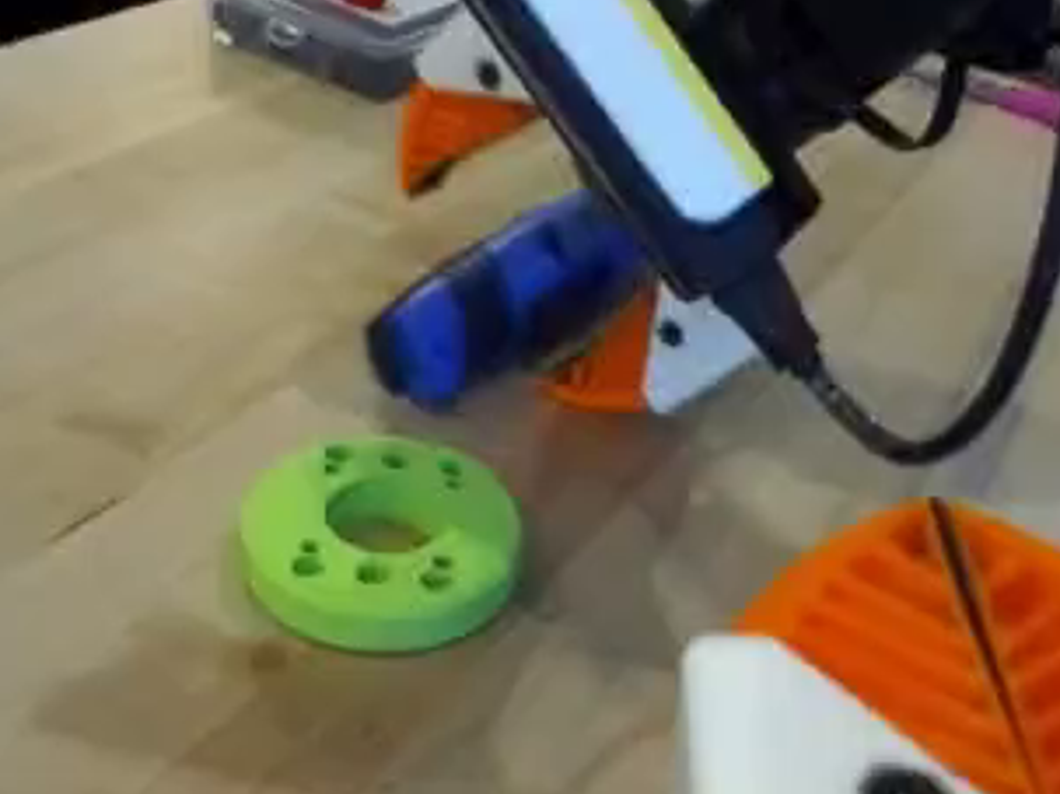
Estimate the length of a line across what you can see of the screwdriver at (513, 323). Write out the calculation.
Real span ≈ 5.1 cm
Opposite edges: (470, 250), (538, 364)
Span in pixels = sqrt((538 - 470)^2 + (364 - 250)^2) = 133 px
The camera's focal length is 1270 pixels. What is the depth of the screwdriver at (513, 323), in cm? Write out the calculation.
Distance = focal length * real span / span in pixels = 1270 * 5.1 / 133 = 48.7 cm
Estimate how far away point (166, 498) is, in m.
0.424
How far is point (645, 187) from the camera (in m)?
0.295
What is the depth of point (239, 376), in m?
0.484
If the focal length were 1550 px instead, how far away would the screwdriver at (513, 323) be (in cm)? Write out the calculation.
Distance = focal length * real span / span in pixels = 1550 * 5.1 / 133 = 59.4 cm
